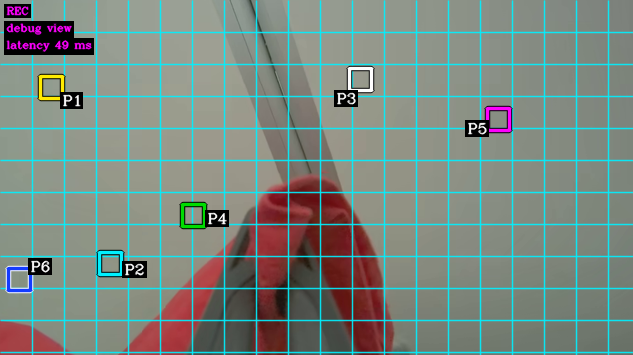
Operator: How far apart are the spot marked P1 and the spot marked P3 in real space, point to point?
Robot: Just about 39.6 cm.
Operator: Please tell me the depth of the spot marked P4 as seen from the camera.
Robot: The spot marked P4 sits about 44.9 cm away.
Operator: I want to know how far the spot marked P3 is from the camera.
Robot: Estimated at 37.4 cm.
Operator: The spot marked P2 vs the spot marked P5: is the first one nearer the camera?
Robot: no
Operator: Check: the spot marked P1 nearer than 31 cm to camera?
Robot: no
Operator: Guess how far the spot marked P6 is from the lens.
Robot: It's roughly 53.2 cm from the lens.
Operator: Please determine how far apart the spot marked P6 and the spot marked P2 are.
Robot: About 21.5 cm.
